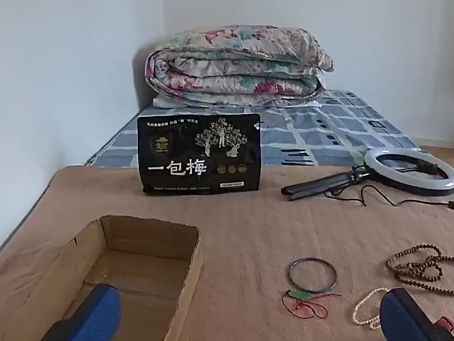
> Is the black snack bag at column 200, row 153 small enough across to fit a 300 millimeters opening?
yep
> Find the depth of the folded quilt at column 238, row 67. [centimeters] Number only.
118.2
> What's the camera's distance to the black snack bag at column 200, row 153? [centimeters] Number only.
59.9
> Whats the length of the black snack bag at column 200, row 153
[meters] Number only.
0.232
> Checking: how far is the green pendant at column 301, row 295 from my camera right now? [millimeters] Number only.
400
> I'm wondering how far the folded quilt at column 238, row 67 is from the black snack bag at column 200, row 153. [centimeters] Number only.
71.7
